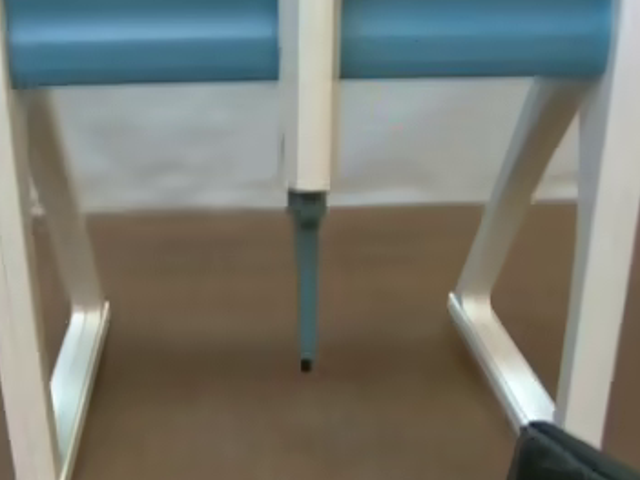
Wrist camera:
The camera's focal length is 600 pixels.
Operator: which is nearer, the pipette at pixel x=307, y=134 or point x=110, y=280
Robot: The pipette at pixel x=307, y=134.
Operator: which is nearer, point x=372, y=39 or point x=516, y=473
Robot: Point x=516, y=473.
Operator: which is nearer, point x=589, y=234 or point x=403, y=137
Robot: Point x=589, y=234.
